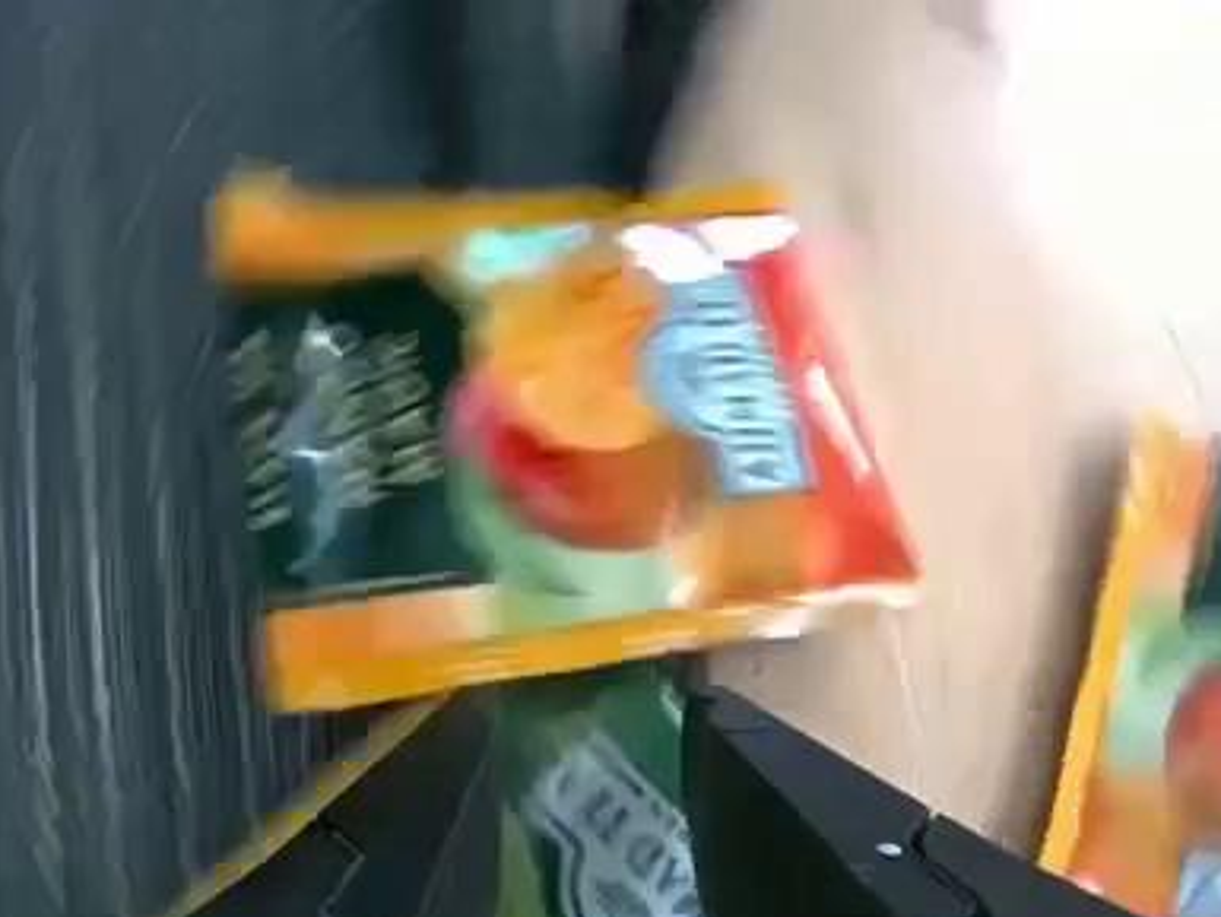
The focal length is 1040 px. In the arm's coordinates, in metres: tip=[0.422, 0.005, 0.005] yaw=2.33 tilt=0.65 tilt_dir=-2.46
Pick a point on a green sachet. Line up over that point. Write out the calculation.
Green sachet: pixel (616, 874)
Where the gripper would land: (603, 743)
Error right in the image: about 0.001 m
Error up in the image: about -0.013 m
Image right, in the arm's axes = (cos(yaw), sin(yaw)) = (cos(2.33), sin(2.33)) = (-0.688, 0.725)
Image up, in the arm's axes = (-sin(yaw), cos(yaw)) = (-0.725, -0.688)
Move = error right * image right + error up * image up = 0.001 * (-0.688, 0.725) + (-0.013) * (-0.725, -0.688) = (0.009, 0.010) m
Target = tip + move = (0.422, 0.005) + (0.009, 0.010) = (0.431, 0.015) m
Length of the move = sqrt(0.009^2 + 0.010^2) = 0.013 m
Lined up before moving (within 0.02 m)? 0.013 < 0.02, so yes
